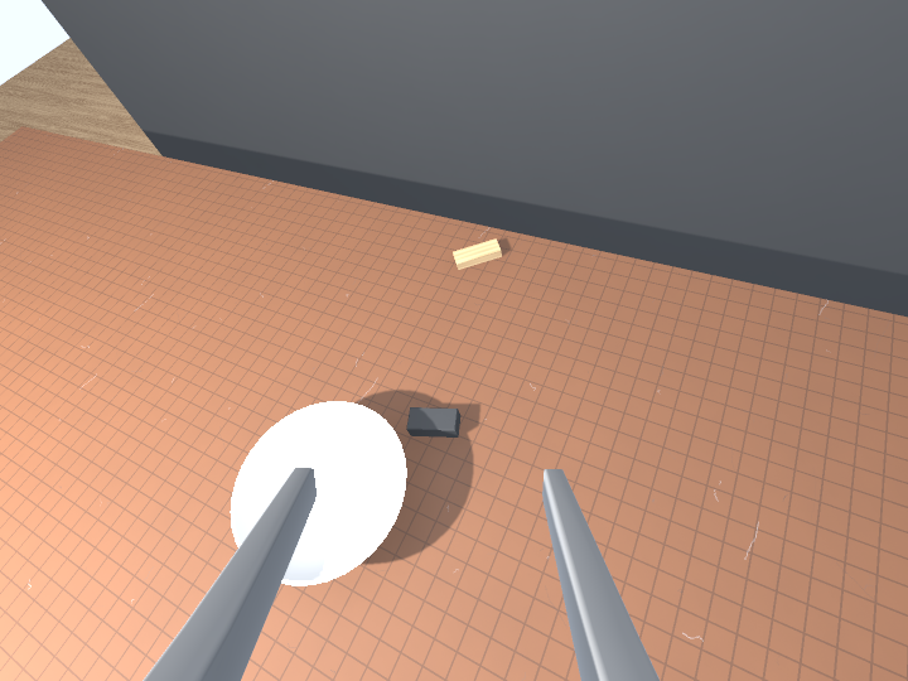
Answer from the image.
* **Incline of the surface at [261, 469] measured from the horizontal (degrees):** 59 deg
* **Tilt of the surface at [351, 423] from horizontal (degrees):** 55 deg
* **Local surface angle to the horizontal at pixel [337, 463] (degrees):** 2 deg
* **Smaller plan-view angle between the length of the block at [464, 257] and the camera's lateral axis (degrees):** 14 deg
